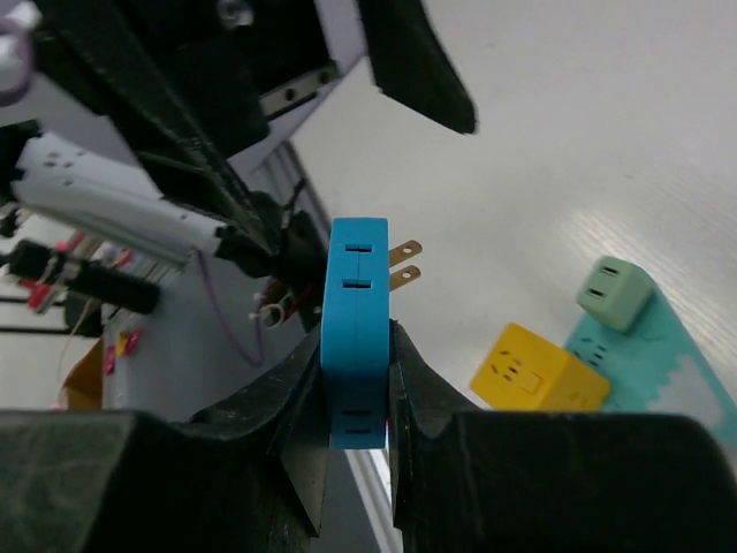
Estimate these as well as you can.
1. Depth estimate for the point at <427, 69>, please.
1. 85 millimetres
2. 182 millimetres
2
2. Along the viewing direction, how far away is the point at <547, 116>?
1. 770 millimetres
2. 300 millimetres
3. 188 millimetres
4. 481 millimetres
4
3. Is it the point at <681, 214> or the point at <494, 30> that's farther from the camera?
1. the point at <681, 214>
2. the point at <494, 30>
2
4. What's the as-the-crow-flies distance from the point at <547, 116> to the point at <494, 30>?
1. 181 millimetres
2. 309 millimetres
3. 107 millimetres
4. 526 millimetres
1
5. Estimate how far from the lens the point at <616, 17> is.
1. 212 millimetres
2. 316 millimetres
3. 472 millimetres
3
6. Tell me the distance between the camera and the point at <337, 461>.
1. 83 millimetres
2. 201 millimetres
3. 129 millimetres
1
